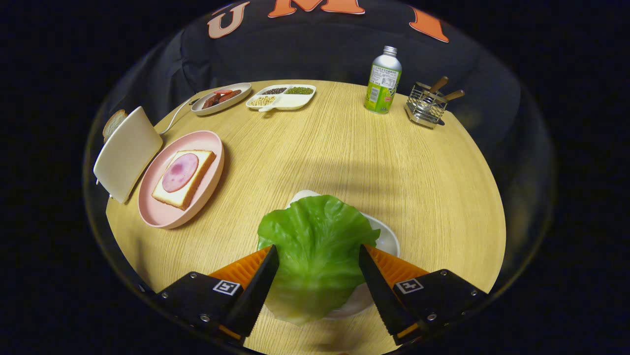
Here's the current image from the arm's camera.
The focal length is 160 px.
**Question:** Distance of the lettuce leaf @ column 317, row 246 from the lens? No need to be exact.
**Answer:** 13 centimetres

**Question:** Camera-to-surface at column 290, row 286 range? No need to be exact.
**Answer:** 11 centimetres

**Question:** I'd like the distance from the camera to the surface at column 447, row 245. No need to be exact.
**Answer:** 16 centimetres

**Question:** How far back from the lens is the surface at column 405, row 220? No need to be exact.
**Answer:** 18 centimetres

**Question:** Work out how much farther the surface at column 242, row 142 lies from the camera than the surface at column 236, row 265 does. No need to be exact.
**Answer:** 17 centimetres

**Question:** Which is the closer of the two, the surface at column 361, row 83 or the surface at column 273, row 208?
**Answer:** The surface at column 273, row 208

